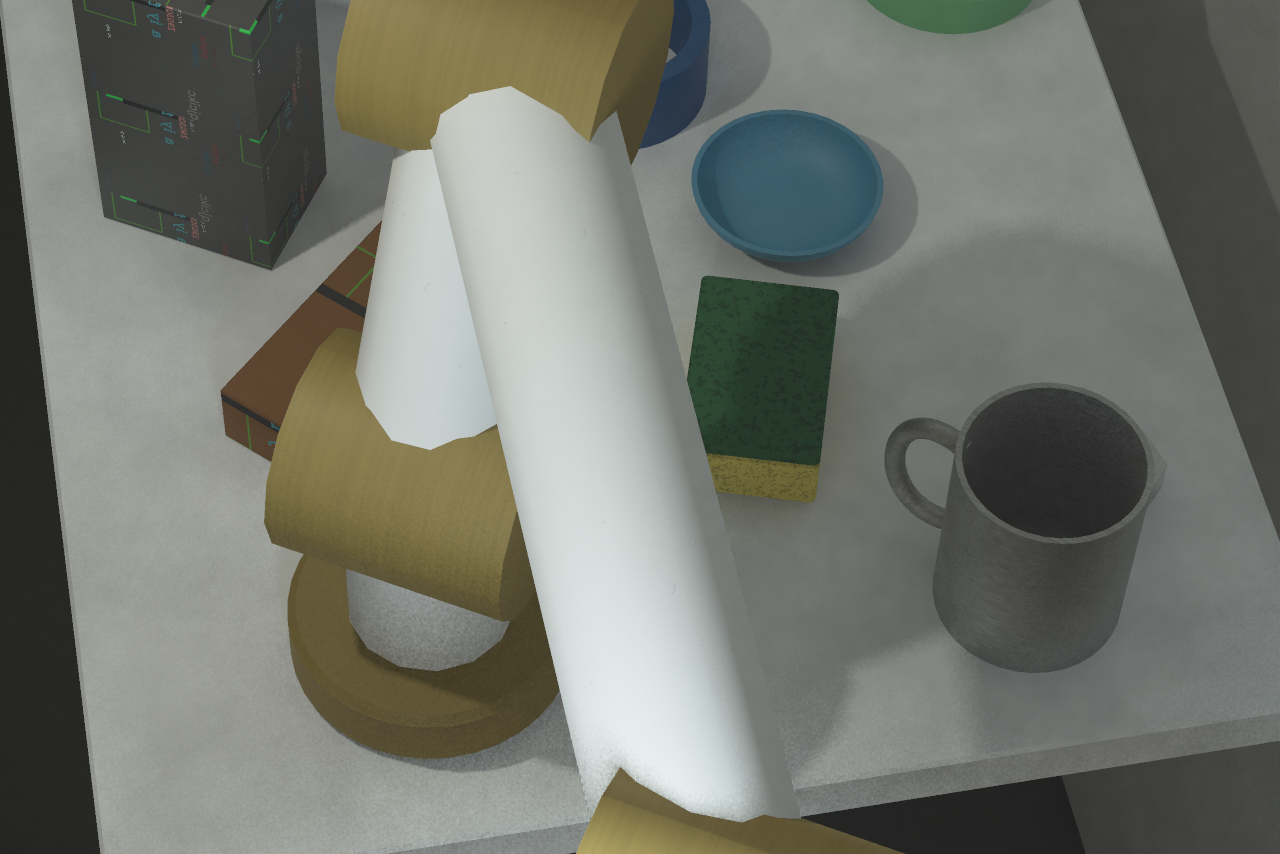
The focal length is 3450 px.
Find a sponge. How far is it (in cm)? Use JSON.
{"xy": [762, 384], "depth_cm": 165.9}
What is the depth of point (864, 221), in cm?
173.8
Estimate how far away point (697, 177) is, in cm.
175.3
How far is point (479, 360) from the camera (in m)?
1.438
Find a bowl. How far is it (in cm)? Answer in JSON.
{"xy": [787, 185], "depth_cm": 177.8}
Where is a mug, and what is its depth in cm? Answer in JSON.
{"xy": [1040, 488], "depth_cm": 163.9}
